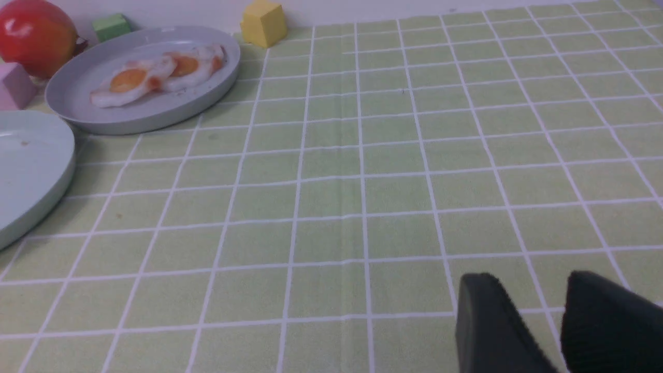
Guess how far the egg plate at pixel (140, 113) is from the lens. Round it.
0.43 m
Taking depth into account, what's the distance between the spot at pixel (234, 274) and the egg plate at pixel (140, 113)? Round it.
0.22 m
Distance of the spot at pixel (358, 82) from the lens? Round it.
0.45 m
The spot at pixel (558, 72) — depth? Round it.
0.43 m
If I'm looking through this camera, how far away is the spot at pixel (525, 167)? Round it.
0.34 m
